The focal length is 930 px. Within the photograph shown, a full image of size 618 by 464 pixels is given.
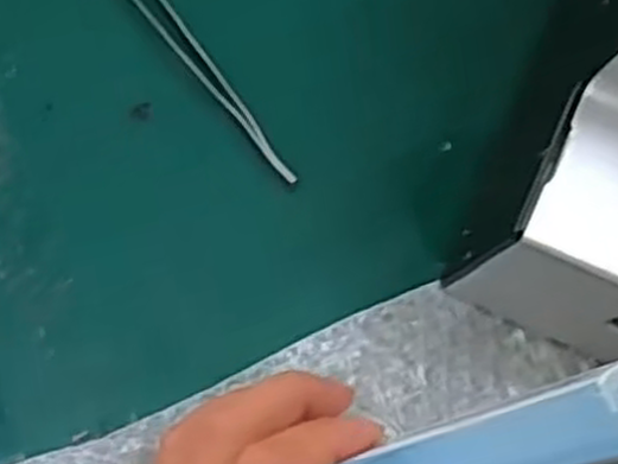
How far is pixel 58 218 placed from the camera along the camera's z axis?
35.3 centimetres

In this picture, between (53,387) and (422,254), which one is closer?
(53,387)

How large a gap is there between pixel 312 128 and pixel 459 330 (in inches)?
3.79

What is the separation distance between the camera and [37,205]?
0.353m

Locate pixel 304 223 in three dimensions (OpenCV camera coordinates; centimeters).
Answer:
(-0.3, -0.3, 36.7)

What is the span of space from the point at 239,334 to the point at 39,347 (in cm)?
7.6

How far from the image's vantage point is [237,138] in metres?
0.370

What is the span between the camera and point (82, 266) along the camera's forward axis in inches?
13.76

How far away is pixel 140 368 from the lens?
344 millimetres

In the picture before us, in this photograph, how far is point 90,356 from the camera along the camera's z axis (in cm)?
34.1

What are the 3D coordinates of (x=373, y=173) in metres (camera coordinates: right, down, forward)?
(0.023, -0.022, 0.379)

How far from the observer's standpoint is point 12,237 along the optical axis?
34.8 centimetres

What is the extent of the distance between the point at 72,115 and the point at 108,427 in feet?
0.408

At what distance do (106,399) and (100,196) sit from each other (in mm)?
79

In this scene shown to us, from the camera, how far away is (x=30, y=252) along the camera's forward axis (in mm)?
347

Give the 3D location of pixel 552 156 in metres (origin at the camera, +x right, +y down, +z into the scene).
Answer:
(0.071, -0.022, 0.308)

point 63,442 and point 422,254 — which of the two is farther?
point 422,254

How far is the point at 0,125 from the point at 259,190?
0.346ft

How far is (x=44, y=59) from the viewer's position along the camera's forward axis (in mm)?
372

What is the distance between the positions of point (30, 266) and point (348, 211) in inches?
4.88
